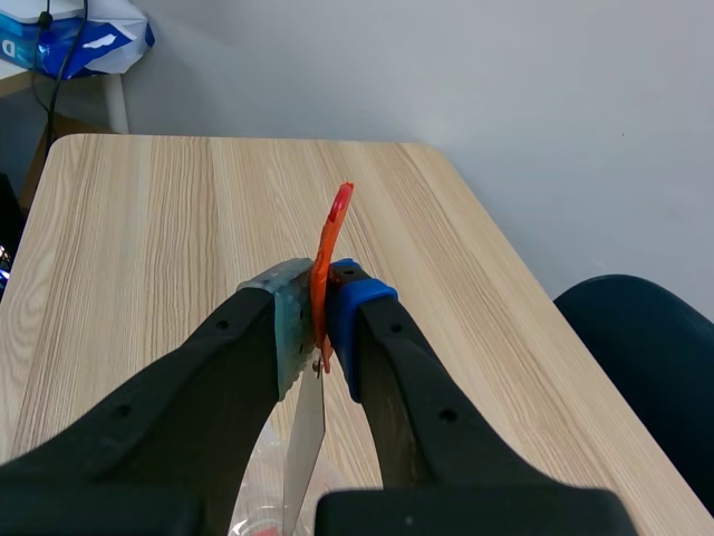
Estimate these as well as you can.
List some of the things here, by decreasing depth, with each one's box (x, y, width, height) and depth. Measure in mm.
blue plastic package: [0, 0, 154, 79], 717 mm
dark blue chair: [554, 275, 160, 239], 485 mm
clear plastic container: [229, 423, 115, 113], 325 mm

